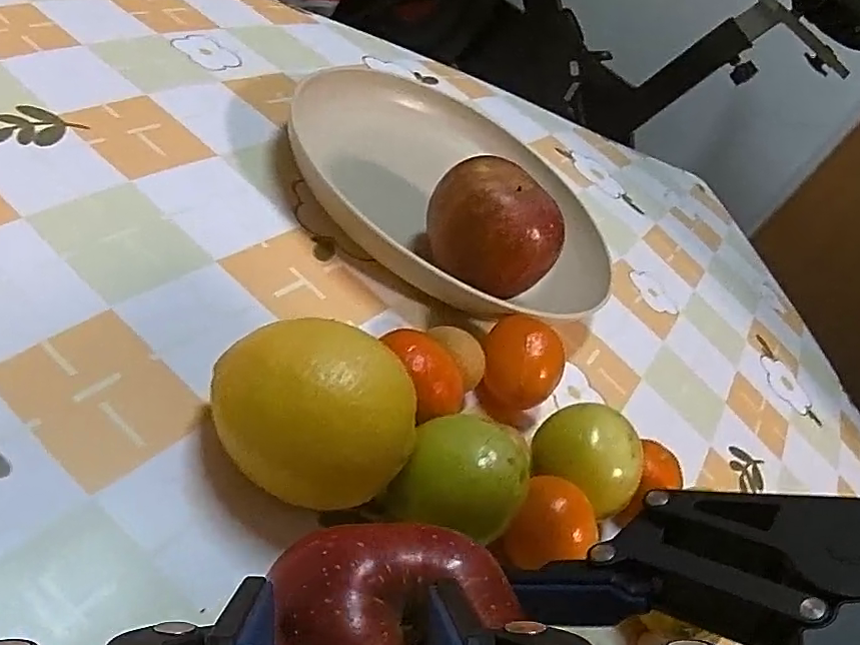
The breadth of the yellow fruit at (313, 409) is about 0.060 m.
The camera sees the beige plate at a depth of 0.395 m.
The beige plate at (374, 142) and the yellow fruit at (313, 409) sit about 0.244 m from each other.
